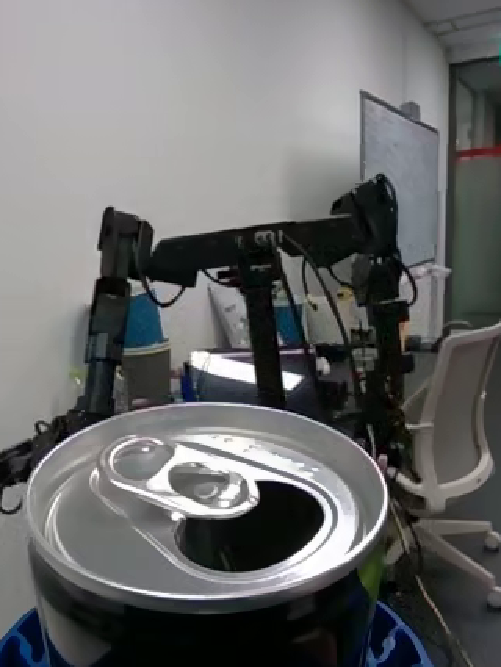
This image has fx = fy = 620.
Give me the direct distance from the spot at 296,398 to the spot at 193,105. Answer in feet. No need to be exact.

4 feet.

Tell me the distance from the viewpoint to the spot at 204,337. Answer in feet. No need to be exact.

8 feet.

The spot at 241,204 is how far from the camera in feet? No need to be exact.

9 feet.

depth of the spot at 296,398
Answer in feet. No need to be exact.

5 feet.

